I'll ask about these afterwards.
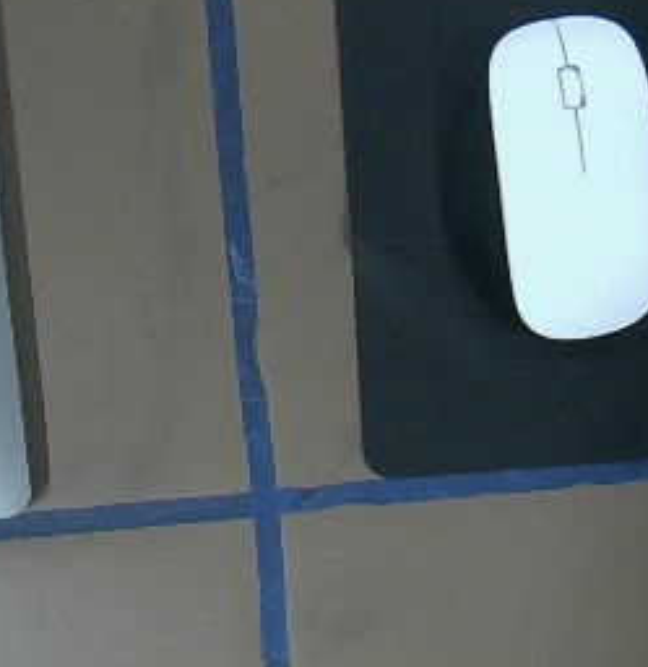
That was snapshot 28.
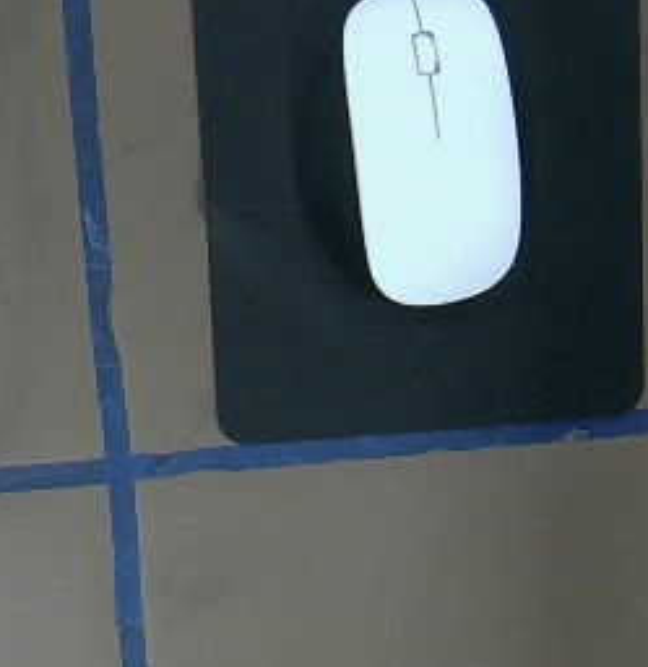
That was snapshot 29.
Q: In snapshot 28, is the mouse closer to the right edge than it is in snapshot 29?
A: yes
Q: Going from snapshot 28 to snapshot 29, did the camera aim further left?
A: no
